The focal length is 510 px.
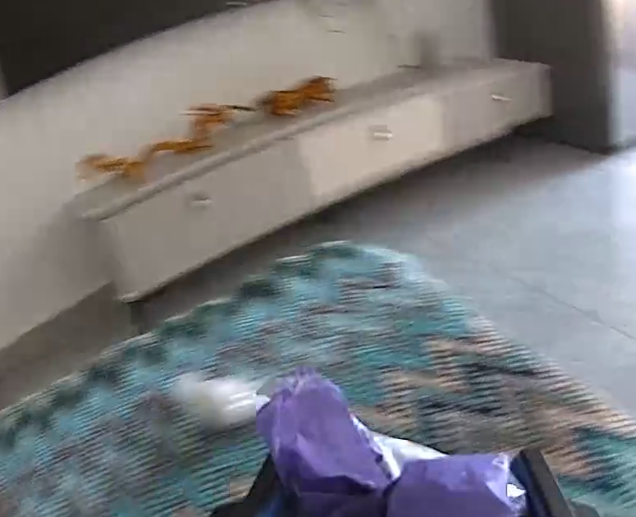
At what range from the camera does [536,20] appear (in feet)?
6.034

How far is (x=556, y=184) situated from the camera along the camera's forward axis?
5.473 ft

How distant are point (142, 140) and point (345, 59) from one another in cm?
80.3

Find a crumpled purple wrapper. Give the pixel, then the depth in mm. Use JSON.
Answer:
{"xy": [414, 505], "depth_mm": 88}

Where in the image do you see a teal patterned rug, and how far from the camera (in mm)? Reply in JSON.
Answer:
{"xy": [127, 432], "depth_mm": 374}

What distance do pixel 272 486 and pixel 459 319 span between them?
31.0 cm

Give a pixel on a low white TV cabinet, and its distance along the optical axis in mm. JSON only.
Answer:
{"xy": [315, 160], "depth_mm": 1582}

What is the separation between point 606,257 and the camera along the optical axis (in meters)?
1.206

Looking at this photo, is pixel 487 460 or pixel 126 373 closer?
pixel 487 460

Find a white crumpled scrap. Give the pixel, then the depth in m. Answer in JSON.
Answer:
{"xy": [216, 395], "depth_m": 0.336}

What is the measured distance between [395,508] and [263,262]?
155.6 centimetres

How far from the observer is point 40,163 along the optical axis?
55.66 inches

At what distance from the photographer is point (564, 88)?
187.2 cm

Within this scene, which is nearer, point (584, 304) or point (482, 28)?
point (584, 304)

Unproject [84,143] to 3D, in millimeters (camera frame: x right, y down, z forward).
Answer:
(-751, -382, 1464)

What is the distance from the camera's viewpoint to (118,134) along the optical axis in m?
1.510

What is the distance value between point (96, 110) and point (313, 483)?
1615mm

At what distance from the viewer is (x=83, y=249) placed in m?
1.571

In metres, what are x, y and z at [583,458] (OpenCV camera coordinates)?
(0.149, 0.112, 0.240)

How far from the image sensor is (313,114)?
61.58 inches

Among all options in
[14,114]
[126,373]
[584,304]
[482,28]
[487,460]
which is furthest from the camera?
[482,28]
